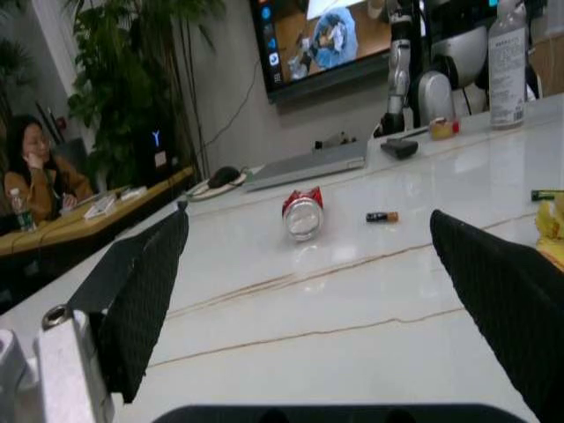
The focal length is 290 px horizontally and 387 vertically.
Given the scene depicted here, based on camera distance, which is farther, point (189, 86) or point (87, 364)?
point (189, 86)

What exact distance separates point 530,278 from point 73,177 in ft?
8.02

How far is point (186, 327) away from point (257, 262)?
0.12 meters

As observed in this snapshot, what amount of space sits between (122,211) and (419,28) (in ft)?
4.30

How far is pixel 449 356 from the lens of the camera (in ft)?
0.69

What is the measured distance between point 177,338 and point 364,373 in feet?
0.69

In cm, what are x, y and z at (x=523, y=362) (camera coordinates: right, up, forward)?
(6.6, -3.0, 7.6)

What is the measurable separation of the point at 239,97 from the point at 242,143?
1.075 ft

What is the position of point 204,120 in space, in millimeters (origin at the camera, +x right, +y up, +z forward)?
(-751, 695, 2856)

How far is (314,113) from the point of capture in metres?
2.57

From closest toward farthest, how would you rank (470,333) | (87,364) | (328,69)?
(87,364), (470,333), (328,69)

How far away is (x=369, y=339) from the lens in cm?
24.4

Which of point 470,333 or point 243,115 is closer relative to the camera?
point 470,333

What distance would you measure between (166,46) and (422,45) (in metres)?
2.27

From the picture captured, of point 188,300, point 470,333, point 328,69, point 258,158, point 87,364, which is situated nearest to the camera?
point 87,364

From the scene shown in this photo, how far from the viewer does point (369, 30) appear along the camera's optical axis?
2.19 metres

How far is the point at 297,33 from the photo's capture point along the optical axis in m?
2.35

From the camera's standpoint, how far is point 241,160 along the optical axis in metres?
2.85

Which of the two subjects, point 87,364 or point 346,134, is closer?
point 87,364

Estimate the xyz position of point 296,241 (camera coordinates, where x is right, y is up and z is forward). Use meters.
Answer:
(0.026, -0.032, 0.433)

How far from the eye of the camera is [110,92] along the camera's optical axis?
244.2 centimetres

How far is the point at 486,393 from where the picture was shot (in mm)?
181

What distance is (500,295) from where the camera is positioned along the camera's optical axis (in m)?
0.08
